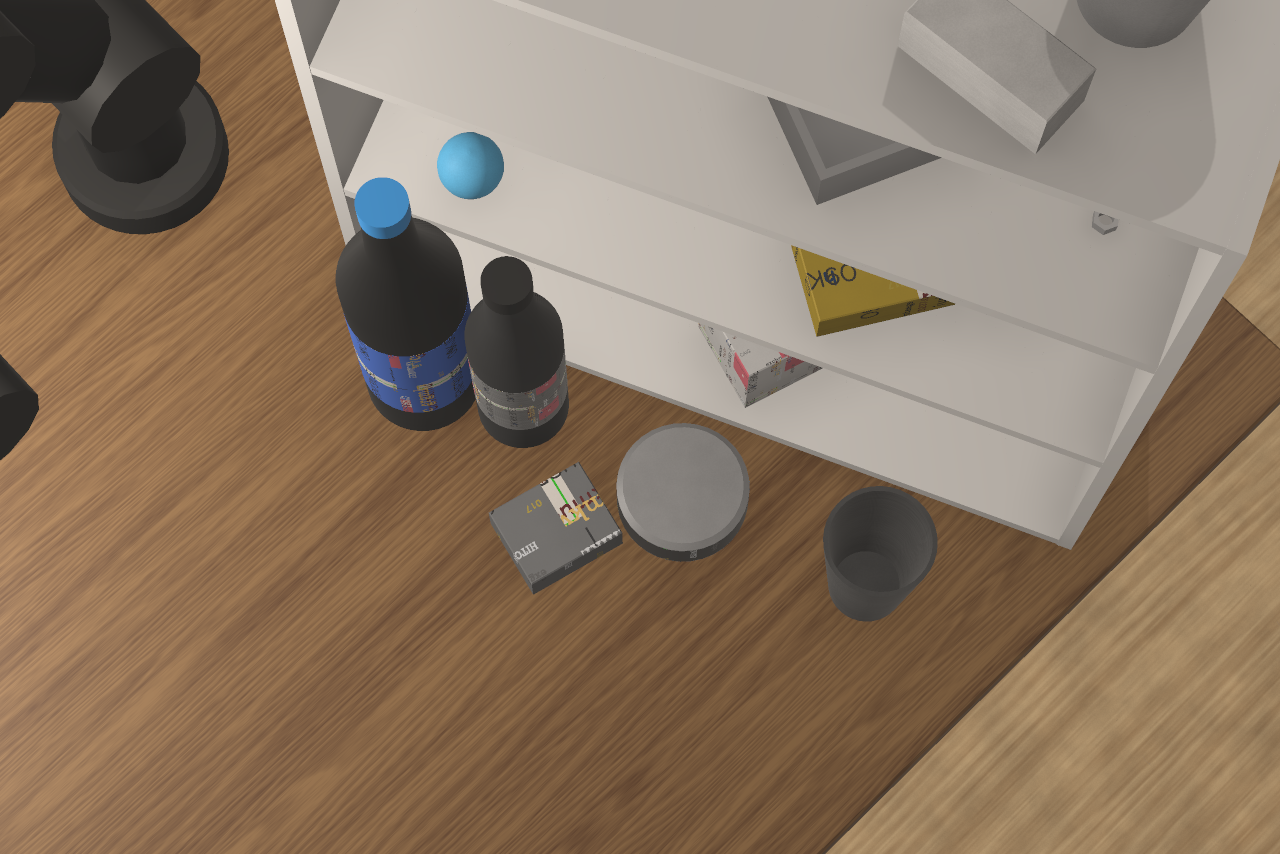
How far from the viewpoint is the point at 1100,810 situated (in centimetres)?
260.4

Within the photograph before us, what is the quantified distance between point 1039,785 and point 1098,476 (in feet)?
3.58

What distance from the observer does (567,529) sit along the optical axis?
169.9 centimetres

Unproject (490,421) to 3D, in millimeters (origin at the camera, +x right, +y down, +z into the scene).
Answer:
(-96, -4, 1713)

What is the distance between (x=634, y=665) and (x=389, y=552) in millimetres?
175

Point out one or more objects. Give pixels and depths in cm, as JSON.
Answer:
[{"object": "box", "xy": [556, 528], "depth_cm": 170.0}]

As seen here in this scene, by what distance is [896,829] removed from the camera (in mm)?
2598

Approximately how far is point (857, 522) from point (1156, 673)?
1.06 m

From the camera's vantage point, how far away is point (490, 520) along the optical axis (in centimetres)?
171.9

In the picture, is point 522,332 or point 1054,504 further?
point 1054,504

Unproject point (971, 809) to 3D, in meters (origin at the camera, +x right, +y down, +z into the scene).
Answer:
(0.323, 0.373, 2.604)

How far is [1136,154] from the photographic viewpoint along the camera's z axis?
4.062 feet

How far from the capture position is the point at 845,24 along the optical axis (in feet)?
4.13

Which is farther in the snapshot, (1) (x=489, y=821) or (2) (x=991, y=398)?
(1) (x=489, y=821)

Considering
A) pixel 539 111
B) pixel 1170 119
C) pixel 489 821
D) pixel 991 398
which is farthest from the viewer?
pixel 489 821

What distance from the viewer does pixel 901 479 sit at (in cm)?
172.8

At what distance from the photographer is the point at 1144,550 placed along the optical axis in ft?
8.80

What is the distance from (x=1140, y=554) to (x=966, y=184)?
1.33 m
